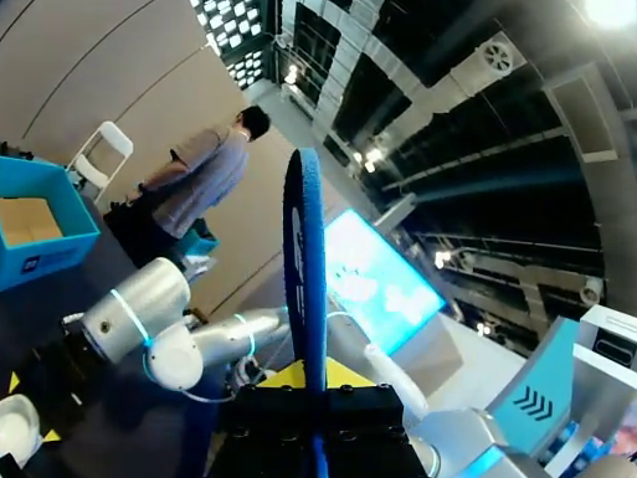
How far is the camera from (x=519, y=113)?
3386 millimetres

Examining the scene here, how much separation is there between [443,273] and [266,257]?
289.49 inches

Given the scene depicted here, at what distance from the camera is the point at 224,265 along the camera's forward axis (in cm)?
224.8

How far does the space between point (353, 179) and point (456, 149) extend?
3742mm

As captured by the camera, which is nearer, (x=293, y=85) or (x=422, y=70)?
(x=422, y=70)

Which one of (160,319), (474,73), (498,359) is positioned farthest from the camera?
(474,73)

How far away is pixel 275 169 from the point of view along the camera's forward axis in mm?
2329

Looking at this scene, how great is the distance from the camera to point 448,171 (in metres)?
5.927

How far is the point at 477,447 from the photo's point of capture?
0.296m

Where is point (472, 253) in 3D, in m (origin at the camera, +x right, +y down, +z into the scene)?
(4.442, 0.362, 6.661)

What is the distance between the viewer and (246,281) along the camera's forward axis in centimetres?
223.2

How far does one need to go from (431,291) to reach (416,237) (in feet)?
22.899

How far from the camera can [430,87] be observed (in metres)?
4.474

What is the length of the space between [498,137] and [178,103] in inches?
215.08

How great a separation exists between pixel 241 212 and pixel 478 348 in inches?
119.18

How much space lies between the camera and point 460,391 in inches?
84.18

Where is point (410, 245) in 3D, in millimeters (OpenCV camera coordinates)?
(2975, 174, 8165)

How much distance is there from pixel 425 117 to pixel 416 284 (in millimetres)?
4990

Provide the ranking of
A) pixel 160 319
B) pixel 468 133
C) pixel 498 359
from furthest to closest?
1. pixel 468 133
2. pixel 498 359
3. pixel 160 319

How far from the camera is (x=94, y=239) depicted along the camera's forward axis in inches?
21.98

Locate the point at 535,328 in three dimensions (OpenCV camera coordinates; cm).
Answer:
(640.6, 247.6, 541.1)

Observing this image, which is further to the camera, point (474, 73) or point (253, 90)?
point (253, 90)
